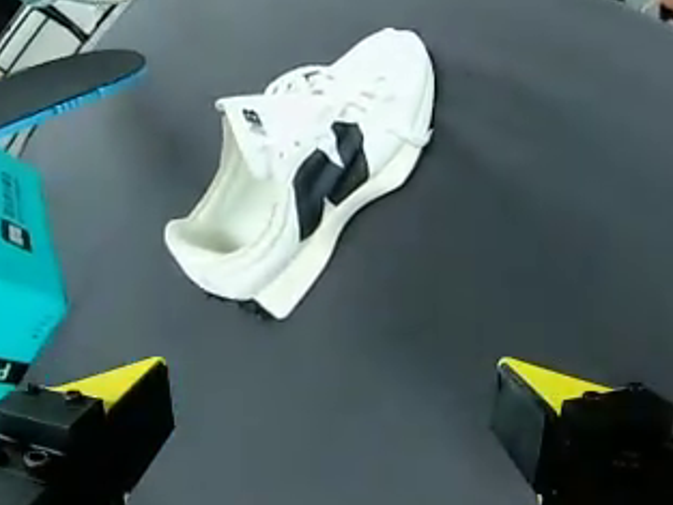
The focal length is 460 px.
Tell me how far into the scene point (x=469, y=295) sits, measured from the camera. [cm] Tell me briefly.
Looks like 32.7 cm.
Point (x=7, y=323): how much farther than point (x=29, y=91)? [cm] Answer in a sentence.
That's about 29.9 cm.
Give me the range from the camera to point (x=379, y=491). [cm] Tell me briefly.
30.6 cm or so.
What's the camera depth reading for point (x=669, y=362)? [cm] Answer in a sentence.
Point (x=669, y=362) sits about 24.3 cm away.
